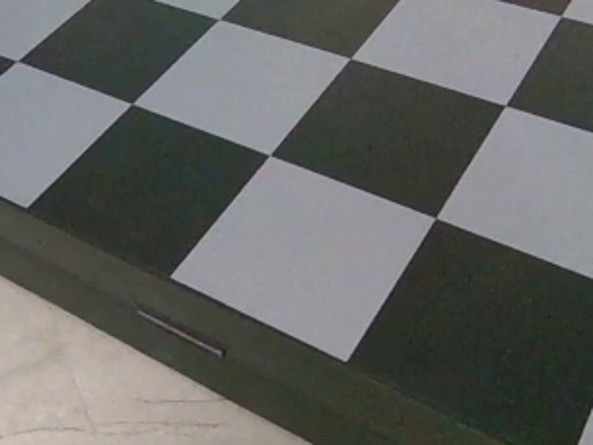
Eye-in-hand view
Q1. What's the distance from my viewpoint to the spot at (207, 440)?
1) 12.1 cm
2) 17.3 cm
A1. 2) 17.3 cm

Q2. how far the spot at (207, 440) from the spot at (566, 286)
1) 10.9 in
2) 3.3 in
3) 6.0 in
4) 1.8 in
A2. 2) 3.3 in

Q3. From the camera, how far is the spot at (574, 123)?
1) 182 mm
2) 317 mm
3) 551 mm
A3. 1) 182 mm

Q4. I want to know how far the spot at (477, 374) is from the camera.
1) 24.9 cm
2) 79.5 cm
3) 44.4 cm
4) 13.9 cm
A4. 4) 13.9 cm

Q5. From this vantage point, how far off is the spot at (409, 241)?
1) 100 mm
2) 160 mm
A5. 2) 160 mm

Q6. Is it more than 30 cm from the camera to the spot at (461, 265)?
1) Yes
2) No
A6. 2) No

